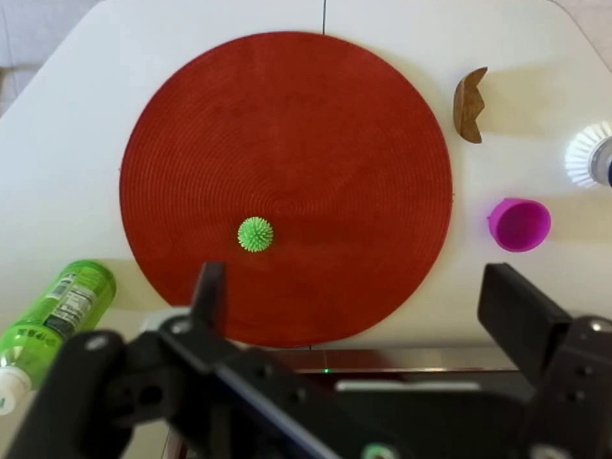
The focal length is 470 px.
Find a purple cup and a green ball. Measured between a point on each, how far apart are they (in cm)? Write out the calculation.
Purple cup: pixel (521, 224), depth: about 52.5 cm
Green ball: pixel (255, 235), depth: about 51.4 cm
Offset across the image: about 29.3 cm
Depth offset = 52.5 - 51.4 = 1.1 cm
Straight-line distance = sqrt(offset across the image^2 + depth offset^2) = sqrt(29.3^2 + 1.1^2) = 29.3 cm
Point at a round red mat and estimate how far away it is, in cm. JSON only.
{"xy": [291, 122], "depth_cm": 50.9}
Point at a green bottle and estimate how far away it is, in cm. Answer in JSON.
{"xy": [57, 310], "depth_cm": 46.4}
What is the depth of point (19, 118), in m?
0.52
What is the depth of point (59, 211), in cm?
55.2
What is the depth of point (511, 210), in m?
0.52
